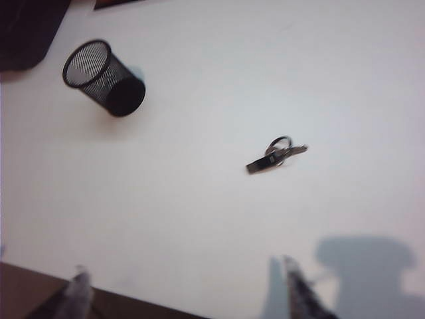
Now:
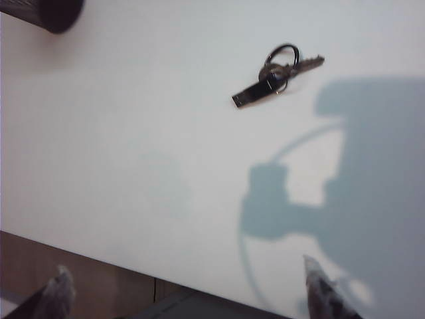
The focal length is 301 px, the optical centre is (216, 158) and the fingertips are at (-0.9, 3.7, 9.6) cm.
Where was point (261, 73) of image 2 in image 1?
[267, 151]
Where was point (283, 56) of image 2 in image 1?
[281, 143]
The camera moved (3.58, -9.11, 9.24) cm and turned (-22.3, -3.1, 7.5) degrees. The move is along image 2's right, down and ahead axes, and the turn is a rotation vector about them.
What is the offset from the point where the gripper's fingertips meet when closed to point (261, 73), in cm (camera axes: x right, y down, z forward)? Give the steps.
Same point in image 1: (267, 151)
Lens distortion: small
Corrected for the turn = (267, 151) rotated by (22.3, 3.1, -7.5) degrees = (280, 17)
Shift in y = 17 - 73 = -56 px
Pixels from centre = 17 - 158 = -141 px
Depth = (focal length × move down - pixels from centre × move ahead) / shift = (301 × (-9.11) - (-141) × 9.24) / (-56) = (-2742.11 - (-1302.84)) / (-56) = -1439.27 / (-56) = 25.7 cm
Right of the camera = (x - centre x) × depth / focal length = (261 - 216) × 25.7 / 301 = 3.8 cm
Down from the camera = (y - centre y) × depth / focal length = (73 - 158) × 25.7 / 301 = -7.3 cm
Offset = (right, down, depth) - fingertips = (3.8, -7.3, 25.7) - (-0.9, 3.7, 9.6) = (4.7, -11.0, 16.1) cm
Between the fingers? no
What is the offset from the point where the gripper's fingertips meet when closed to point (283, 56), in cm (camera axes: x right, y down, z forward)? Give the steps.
Same point in image 1: (281, 143)
Lens distortion: small
Corrected for the turn = (281, 143) rotated by (22.3, 3.1, -7.5) degrees = (295, 5)
Shift in y = 5 - 56 = -51 px
Pixels from centre = 5 - 158 = -153 px
Depth = (focal length × move down - pixels from centre × move ahead) / shift = (301 × (-9.11) - (-153) × 9.24) / (-51) = (-2742.11 - (-1413.72)) / (-51) = -1328.39 / (-51) = 26.0 cm
Right of the camera = (x - centre x) × depth / focal length = (283 - 216) × 26.0 / 301 = 5.8 cm
Down from the camera = (y - centre y) × depth / focal length = (56 - 158) × 26.0 / 301 = -8.8 cm
Offset = (right, down, depth) - fingertips = (5.8, -8.8, 26.0) - (-0.9, 3.7, 9.6) = (6.7, -12.5, 16.4) cm
Between the fingers? no
